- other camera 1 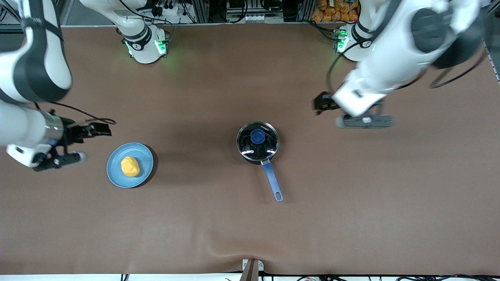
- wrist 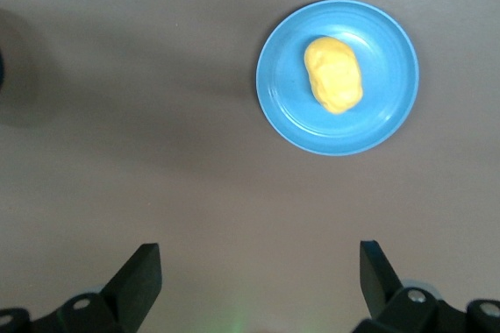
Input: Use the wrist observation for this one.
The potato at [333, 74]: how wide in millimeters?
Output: 59
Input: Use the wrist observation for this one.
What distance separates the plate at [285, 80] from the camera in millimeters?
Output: 438
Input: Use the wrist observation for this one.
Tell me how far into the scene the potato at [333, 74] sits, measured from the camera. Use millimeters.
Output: 387
